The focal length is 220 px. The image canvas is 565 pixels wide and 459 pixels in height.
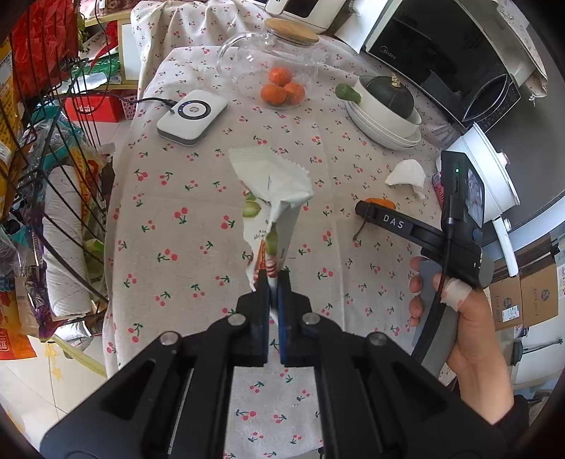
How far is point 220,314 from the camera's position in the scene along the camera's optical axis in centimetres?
16.7

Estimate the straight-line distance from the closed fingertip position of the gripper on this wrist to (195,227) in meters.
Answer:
0.098

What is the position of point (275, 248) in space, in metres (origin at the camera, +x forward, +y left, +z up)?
(0.094, -0.001, -0.011)

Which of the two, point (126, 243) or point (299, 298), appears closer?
point (299, 298)

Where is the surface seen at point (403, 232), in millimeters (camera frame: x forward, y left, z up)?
(167, -115, -9)

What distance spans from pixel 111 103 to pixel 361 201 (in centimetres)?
75.1

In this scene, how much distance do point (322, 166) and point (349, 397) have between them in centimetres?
26.7

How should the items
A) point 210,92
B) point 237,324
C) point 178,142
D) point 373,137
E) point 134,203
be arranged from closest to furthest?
point 237,324 < point 134,203 < point 178,142 < point 210,92 < point 373,137

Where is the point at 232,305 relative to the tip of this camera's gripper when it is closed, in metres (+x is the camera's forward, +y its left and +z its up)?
(0.044, 0.034, -0.036)

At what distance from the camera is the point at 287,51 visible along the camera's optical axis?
23.1 cm

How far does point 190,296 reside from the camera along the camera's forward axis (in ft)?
0.541

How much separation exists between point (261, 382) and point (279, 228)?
15.1 cm

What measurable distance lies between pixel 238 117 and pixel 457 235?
0.281 meters

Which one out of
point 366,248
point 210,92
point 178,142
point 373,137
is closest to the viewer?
point 178,142

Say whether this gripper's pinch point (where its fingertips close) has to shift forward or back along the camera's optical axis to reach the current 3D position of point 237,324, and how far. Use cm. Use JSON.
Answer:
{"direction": "back", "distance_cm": 5.8}

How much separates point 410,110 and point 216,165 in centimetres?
36.0

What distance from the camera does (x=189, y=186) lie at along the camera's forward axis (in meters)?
0.205

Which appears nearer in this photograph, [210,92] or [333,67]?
[210,92]

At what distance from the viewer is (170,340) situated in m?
0.061

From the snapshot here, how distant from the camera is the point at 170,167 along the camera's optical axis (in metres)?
0.206

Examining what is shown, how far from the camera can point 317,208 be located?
0.245 m

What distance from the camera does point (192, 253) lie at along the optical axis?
0.180 m

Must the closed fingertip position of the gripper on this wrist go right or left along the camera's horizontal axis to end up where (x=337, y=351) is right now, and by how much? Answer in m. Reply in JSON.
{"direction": "right", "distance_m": 0.020}

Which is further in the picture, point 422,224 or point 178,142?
point 178,142

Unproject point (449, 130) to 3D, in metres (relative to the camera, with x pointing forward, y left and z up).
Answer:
(0.440, -0.520, 0.271)

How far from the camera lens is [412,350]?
8.19 inches

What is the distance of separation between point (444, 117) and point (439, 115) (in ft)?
0.083
